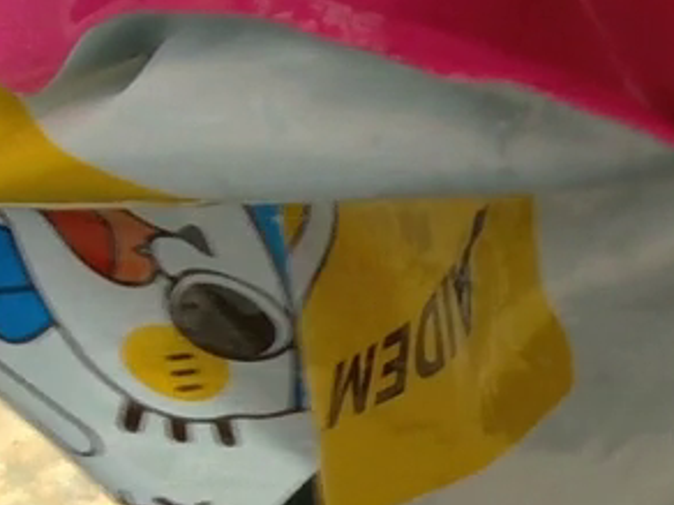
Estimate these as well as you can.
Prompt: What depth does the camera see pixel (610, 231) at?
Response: 9.7 cm

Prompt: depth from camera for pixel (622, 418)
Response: 9.2 cm

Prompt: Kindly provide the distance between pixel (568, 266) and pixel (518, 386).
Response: 1.4 cm

